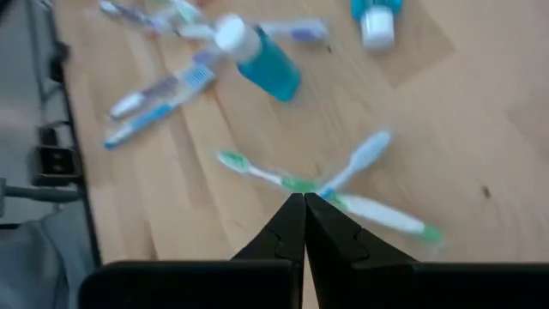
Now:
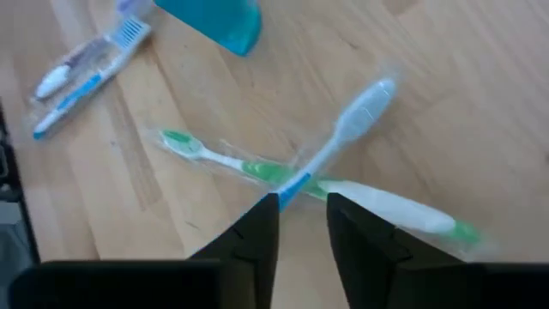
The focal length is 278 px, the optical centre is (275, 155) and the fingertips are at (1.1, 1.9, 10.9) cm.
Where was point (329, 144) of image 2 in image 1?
[346, 170]
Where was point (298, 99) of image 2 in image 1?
[323, 137]
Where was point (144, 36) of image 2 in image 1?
[209, 81]
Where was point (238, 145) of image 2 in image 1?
[278, 165]
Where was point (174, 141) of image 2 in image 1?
[231, 159]
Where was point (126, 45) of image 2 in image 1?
[194, 86]
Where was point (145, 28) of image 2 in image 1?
[211, 76]
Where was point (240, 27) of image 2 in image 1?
[286, 85]
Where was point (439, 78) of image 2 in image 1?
[420, 133]
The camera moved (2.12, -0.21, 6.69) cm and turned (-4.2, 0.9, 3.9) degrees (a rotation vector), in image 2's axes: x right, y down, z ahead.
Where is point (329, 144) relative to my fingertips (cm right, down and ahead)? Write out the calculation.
Same point in image 1: (346, 170)
Lens distortion: small, but there's too little parallax to triangulate reliably
Estimated depth ≈ 14.5 cm
Right of the camera = (x − centre x) × depth / focal length = (329 − 275) × 14.5 / 278 = 2.8 cm
Down from the camera = (y − centre y) × depth / focal length = (144 − 155) × 14.5 / 278 = -0.6 cm
From the fingertips = (right, down, depth) − fingertips = (2.8, -0.6, 14.5) − (1.1, 1.9, 10.9) = (1.7, -2.5, 3.6) cm
Between the fingers? no
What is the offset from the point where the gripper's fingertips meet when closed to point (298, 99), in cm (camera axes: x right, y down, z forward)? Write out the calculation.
Same point in image 1: (323, 137)
Lens distortion: small
Without the rotation = (323, 137) rotated by (4.2, -0.9, -3.9) degrees = (317, 113)
Disparity in x = 317 − 298 = 19 px
Pixels from centre = 317 − 275 = 42 px
Depth = (focal length × move right − pixels from centre × move ahead) / disparity = (278 × 2.12 − 42 × 6.69) / 19 = (589.36 − 280.98) / 19 = 308.38 / 19 = 16.2 cm
Right of the camera = (x − centre x) × depth / focal length = (298 − 275) × 16.2 / 278 = 1.3 cm
Down from the camera = (y − centre y) × depth / focal length = (99 − 155) × 16.2 / 278 = -3.3 cm
From the fingertips = (right, down, depth) − fingertips = (1.3, -3.3, 16.2) − (1.1, 1.9, 10.9) = (0.2, -5.2, 5.3) cm
Between the fingers? no
